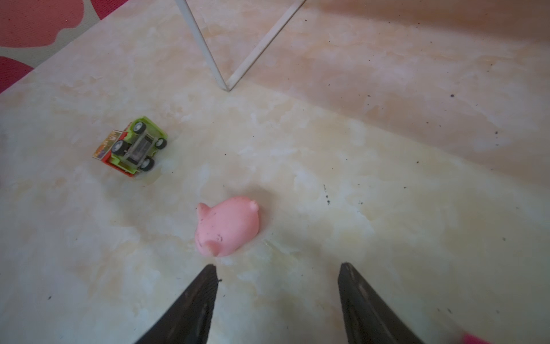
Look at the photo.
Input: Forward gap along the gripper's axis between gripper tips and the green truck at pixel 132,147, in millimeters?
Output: 95 millimeters in the pointing direction.
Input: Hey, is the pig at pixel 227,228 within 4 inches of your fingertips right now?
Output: yes
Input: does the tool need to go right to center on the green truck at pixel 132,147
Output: no
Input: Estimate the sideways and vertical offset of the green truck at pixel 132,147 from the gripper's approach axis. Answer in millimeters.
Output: The gripper should go 129 millimeters left and 25 millimeters up.
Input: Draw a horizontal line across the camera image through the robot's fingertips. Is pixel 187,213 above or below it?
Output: In the camera image, pixel 187,213 is above the robot's fingertips.
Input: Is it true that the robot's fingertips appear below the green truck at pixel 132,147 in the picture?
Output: Yes.
